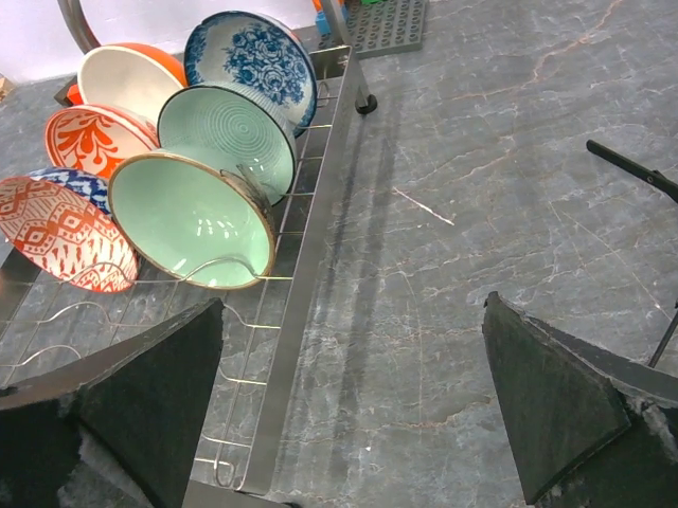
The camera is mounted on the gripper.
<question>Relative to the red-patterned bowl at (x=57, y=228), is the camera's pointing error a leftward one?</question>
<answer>no</answer>
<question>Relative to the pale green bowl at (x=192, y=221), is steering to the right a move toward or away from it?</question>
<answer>away from</answer>
